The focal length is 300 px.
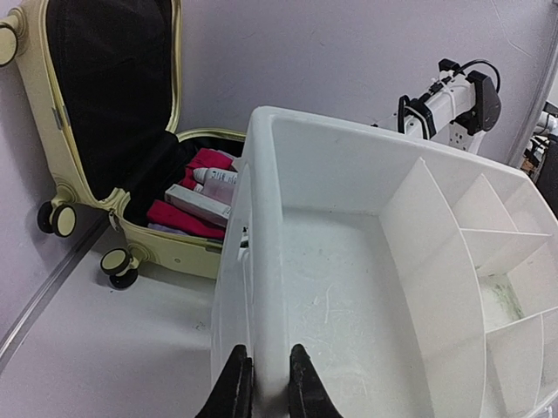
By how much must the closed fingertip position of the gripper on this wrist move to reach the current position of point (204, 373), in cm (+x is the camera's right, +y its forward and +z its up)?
(-9.6, 28.1, -19.0)

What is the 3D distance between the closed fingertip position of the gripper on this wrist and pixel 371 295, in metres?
0.105

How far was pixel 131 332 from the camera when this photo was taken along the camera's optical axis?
401 millimetres

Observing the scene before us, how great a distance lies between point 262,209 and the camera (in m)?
0.106

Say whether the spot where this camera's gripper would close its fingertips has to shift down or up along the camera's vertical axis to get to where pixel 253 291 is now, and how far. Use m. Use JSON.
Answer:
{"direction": "up", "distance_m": 0.026}

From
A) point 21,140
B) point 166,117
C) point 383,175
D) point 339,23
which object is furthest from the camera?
point 166,117

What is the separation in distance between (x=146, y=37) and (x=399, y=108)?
1.555ft

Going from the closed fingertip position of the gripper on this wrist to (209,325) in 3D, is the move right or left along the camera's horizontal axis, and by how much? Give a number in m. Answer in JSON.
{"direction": "left", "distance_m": 0.098}

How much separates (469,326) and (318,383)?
0.387 ft

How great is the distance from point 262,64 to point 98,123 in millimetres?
429

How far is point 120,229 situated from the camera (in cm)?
47.2

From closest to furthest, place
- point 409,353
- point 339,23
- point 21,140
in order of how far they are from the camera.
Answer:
point 409,353, point 21,140, point 339,23

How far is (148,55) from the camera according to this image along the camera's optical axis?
1.680 feet

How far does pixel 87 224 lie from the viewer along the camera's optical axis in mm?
561

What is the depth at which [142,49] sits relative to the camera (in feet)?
1.584

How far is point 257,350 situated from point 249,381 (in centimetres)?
1.1

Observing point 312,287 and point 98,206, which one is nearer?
point 312,287

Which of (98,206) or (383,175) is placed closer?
(383,175)

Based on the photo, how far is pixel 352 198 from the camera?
0.202 meters

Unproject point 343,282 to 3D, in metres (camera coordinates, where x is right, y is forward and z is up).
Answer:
(0.044, 0.177, -0.049)

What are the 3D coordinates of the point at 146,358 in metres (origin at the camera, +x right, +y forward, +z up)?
(-0.184, 0.373, -0.227)

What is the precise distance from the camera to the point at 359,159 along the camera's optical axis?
0.178 m

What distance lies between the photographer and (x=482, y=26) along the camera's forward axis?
1.701 feet

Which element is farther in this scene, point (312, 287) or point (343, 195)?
point (343, 195)

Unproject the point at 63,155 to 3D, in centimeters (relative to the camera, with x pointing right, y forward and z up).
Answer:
(-29.9, 35.1, 7.0)

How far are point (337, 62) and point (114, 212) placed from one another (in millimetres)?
588

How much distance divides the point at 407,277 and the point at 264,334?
5.41 inches
